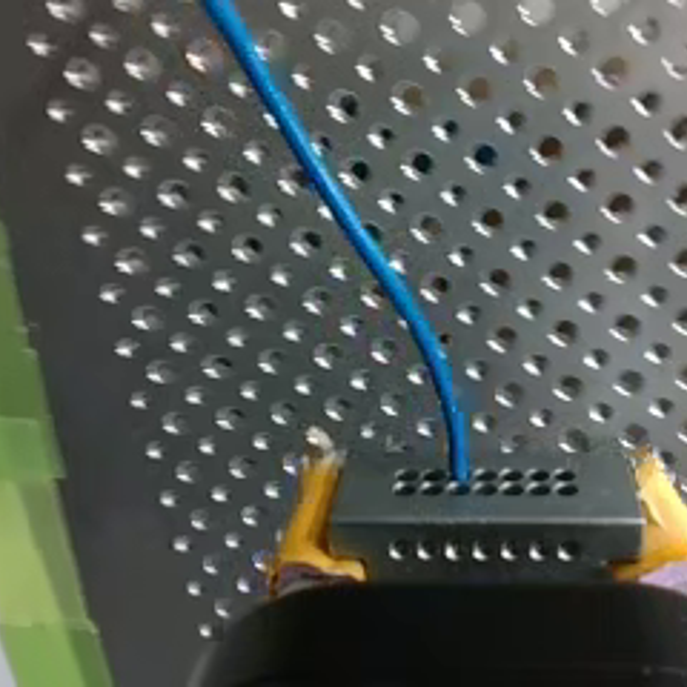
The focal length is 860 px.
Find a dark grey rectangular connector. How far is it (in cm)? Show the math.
Location: (542, 519)
Opposite edges: (329, 524), (638, 510)
Span in the image = sqrt((638 - 329)**2 + (524 - 510)**2) = 309 px
Physical span ~ 4.1 cm
Distance = focal length * physical span / span in the image = 860 * 4.1 / 309 = 11.4 cm
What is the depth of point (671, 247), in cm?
27.1
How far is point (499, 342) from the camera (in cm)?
29.1
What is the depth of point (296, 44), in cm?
25.9
